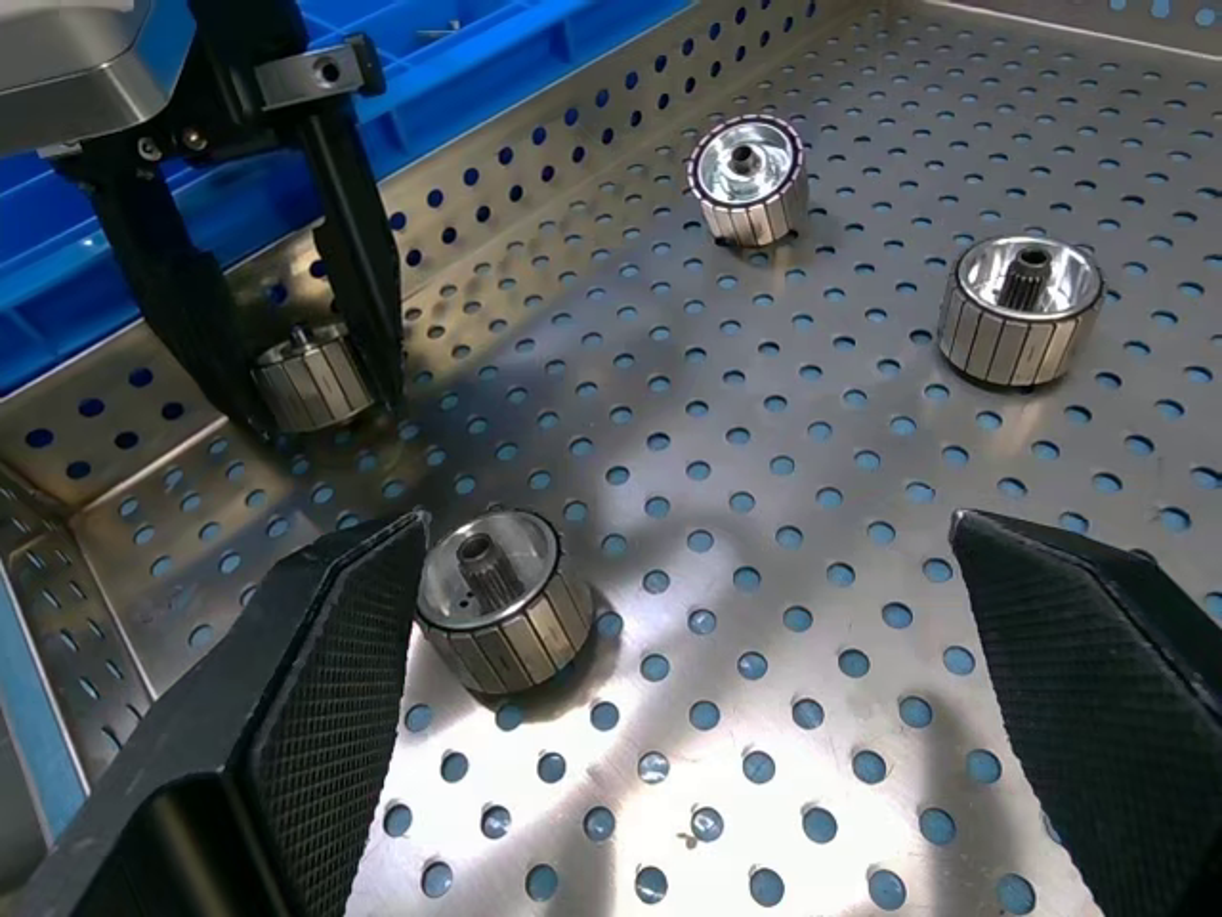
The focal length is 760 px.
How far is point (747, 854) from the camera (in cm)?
14.7
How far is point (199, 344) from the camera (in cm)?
19.6
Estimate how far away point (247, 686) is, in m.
0.062
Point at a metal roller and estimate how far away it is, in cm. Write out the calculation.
Location: (1024, 295)
Endpoints: (1001, 384), (1037, 240)
Size in pixels = sqrt((1037 - 1001)^2 + (384 - 240)^2) = 148 px
Actual size: about 3.7 cm
Depth = focal length * actual size / size in pixels = 760 * 3.7 / 148 = 19.0 cm
